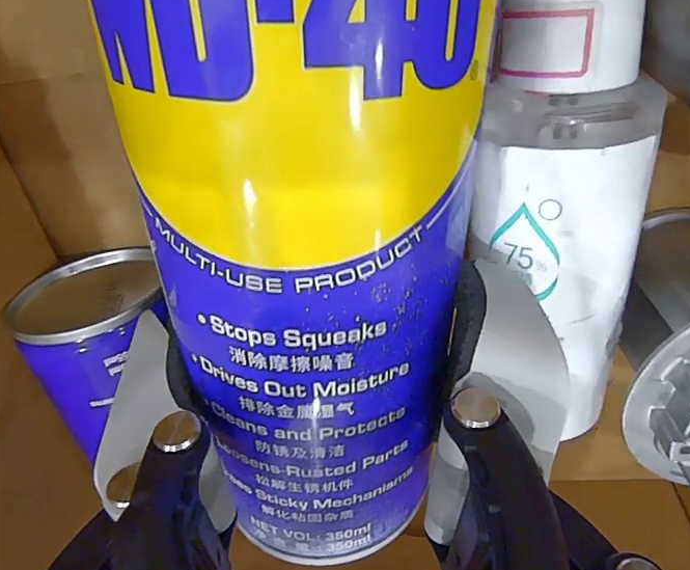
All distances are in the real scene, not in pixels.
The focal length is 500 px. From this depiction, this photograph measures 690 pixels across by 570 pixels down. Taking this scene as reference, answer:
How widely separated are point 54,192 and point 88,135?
0.071 ft

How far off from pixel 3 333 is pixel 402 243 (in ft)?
0.378

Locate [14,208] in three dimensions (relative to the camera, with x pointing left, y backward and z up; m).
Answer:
(0.091, -0.141, 0.020)

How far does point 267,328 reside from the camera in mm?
81

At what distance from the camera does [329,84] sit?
61 mm

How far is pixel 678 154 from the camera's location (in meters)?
0.125

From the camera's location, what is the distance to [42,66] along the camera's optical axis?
12.6cm

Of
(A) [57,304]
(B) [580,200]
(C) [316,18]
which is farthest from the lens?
(A) [57,304]

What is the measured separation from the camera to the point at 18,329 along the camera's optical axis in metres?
0.134

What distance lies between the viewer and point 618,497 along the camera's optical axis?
0.193 meters

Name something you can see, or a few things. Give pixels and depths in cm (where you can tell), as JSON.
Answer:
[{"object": "small blue tin", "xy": [81, 344], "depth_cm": 13.6}, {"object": "white pump spray bottle", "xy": [579, 178]}]

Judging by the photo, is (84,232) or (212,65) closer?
(212,65)

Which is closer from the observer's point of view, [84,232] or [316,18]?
[316,18]

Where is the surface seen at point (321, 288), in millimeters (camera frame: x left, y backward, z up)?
(5, -77, -1)

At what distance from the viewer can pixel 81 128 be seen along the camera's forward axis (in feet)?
0.445

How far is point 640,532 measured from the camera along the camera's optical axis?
18.2 centimetres

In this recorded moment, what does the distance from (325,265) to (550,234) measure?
0.171 feet

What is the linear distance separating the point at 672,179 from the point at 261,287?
11.8 cm
